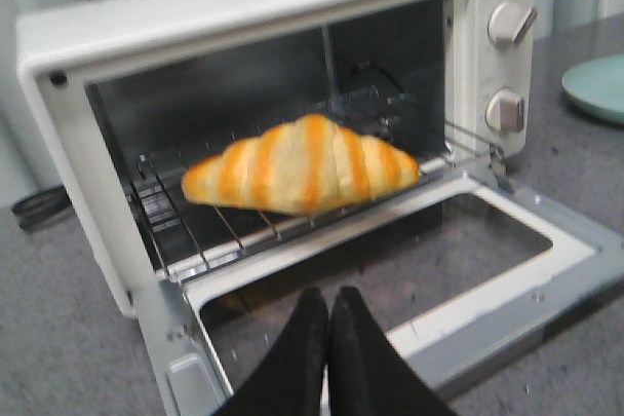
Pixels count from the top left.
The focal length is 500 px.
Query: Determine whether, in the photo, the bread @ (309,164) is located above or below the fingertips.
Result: Above.
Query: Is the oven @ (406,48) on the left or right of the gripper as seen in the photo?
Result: right
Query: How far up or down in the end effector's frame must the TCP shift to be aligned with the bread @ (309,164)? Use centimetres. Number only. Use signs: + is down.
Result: 2.9
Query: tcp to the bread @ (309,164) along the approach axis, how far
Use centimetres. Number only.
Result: 19.8
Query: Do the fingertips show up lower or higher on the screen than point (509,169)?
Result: Lower.
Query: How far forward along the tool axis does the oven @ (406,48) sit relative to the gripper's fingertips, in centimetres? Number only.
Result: 34.1
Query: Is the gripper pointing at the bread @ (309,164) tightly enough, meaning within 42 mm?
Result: Yes.
